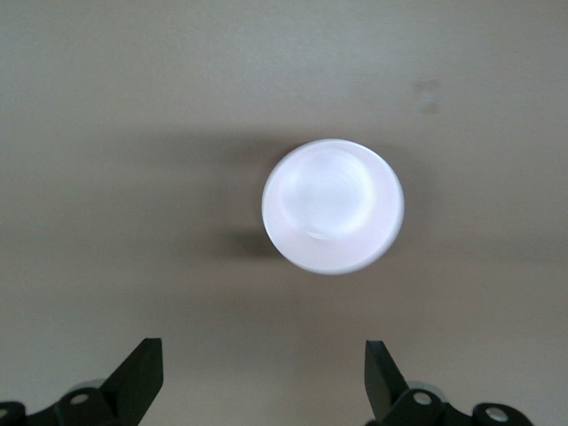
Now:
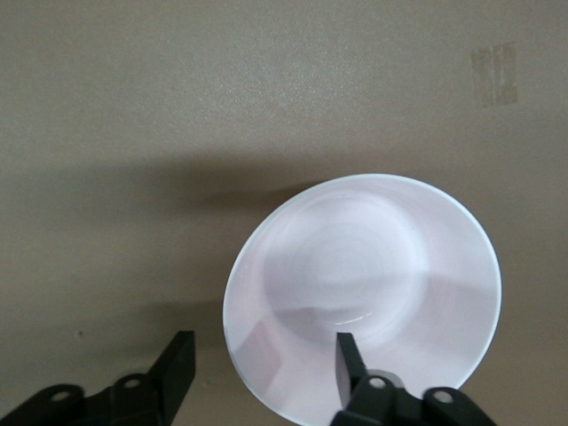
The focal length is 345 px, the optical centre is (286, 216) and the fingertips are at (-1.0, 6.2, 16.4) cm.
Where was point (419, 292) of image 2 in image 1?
[367, 211]
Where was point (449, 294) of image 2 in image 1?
[379, 214]
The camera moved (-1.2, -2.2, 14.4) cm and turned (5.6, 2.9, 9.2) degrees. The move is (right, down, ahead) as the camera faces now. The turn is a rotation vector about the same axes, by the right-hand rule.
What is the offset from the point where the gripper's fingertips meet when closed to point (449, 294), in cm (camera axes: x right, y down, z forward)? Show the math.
In image 1: (379, 214)
Lens distortion: small
Without the rotation = (379, 214) rotated by (-5.6, -2.9, -9.2) degrees = (362, 234)
Parallax in x = 362 - 449 = -87 px
Pixels from centre = 362 - 286 = 76 px
Depth = (focal length * move right - pixels from centre * move ahead) / parallax = (345 * (-1.2) - 76 * 14.4) / (-87) = (-414 - 1094.4) / (-87) = -1508.4 / (-87) = 17.3 cm
Right of the camera = (x - centre x) * depth / focal length = (449 - 286) * 17.3 / 345 = 8.2 cm
Down from the camera = (y - centre y) * depth / focal length = (294 - 216) * 17.3 / 345 = 3.9 cm
Offset = (right, down, depth) - fingertips = (8.2, 3.9, 17.3) - (-1.0, 6.2, 16.4) = (9.2, -2.3, 0.9) cm
Between the fingers? no
